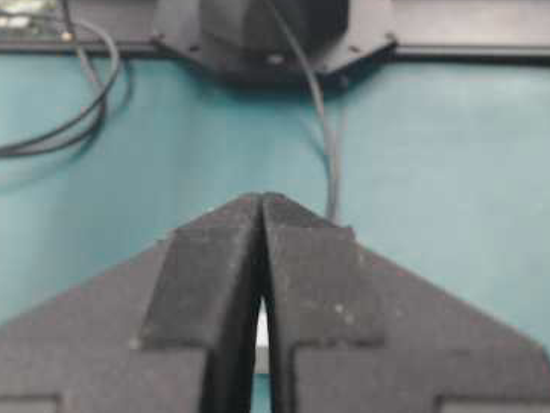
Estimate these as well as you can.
- Which has more distance from the camera: pixel <418, 63> or pixel <480, 208>? Answer in a sentence.
- From the camera's viewpoint, the farther of pixel <480, 208> and pixel <418, 63> is pixel <418, 63>.
- Could you work out the distance between pixel <418, 63> and pixel <464, 0>? No need to be exact. Answer in a sentence.
- The 3D distance between pixel <418, 63> and pixel <464, 0> comes to 0.09m.
- Does pixel <356, 148> or pixel <32, 245> sit farther from the camera? Answer in a sentence.
- Looking at pixel <356, 148> and pixel <32, 245>, the one further back is pixel <356, 148>.
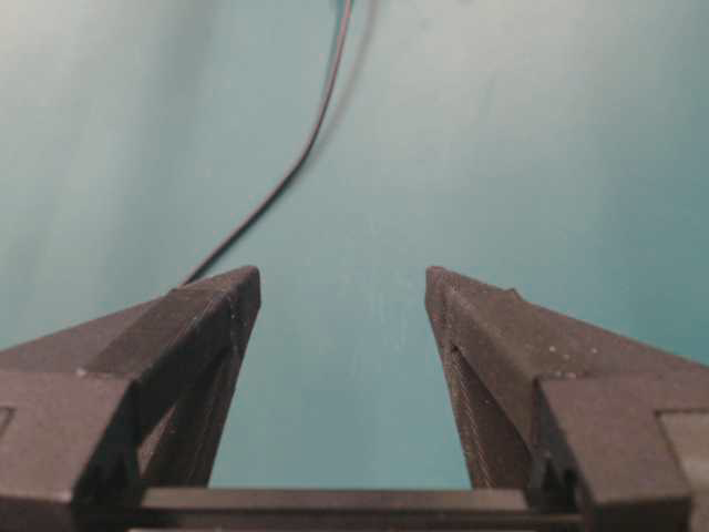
- Which has more distance from the camera: pixel <586, 437> or pixel <294, 208>? Answer in a sentence.
- From the camera's viewpoint, the farther of pixel <294, 208> and pixel <586, 437> is pixel <294, 208>.
- Could you work out the distance between pixel <586, 437> and pixel <630, 99>? No need to be exact. Answer in a sentence.
- The 3D distance between pixel <586, 437> and pixel <630, 99> comes to 0.32m.
- Does pixel <672, 497> or pixel <645, 81> sit farther from the camera? Answer in a sentence.
- Looking at pixel <672, 497> and pixel <645, 81>, the one further back is pixel <645, 81>.
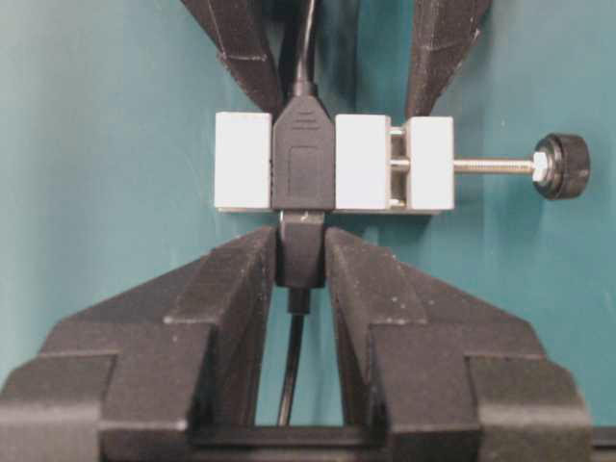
- Which has more distance from the camera: pixel <142, 322> or pixel <266, 190>? Answer in a sentence.
- From the camera's viewpoint, the farther of pixel <266, 190> and pixel <142, 322> is pixel <266, 190>.
- Could you work out the distance between pixel <142, 322> and pixel <266, 190>? No need to be exact. Answer in a sentence.
- The 3D distance between pixel <142, 322> and pixel <266, 190> comes to 0.06m.
- Does pixel <544, 274> or pixel <237, 58> sit farther from the camera? Answer in a sentence.
- Looking at pixel <544, 274> and pixel <237, 58>, the one further back is pixel <544, 274>.
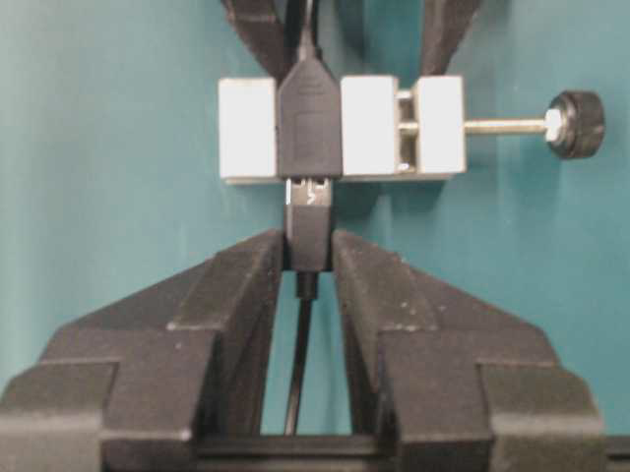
- Which has more distance from the camera: pixel <166, 318> or pixel <306, 417>? Answer in a sentence.
- From the camera's viewpoint, the farther of pixel <306, 417> and pixel <166, 318> is pixel <306, 417>.
- Could you work out the distance between pixel <444, 313> and pixel <170, 40>? No need to be exact. Answer in a sentence.
- The 3D distance between pixel <444, 313> and pixel <170, 40> comes to 0.09m.
- Does pixel <171, 159> or pixel <444, 313> sit farther from the camera? Answer in a sentence.
- Looking at pixel <171, 159> and pixel <444, 313>, the one further back is pixel <171, 159>.
